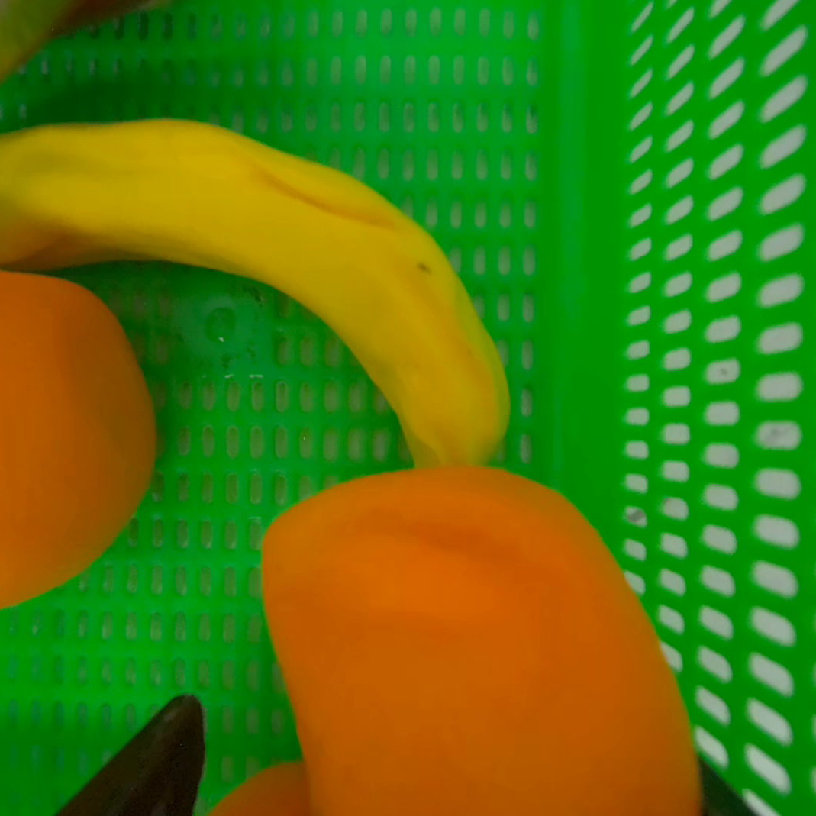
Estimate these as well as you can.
Prompt: Splitting the photo into two halves along a vertical line through the gripper, is the banana missing from the left or right part?
Response: Right

Prompt: Viewed in portrait after an anticlockwise quarter-turn, does the banana lie toward the bottom or top?
Response: Bottom

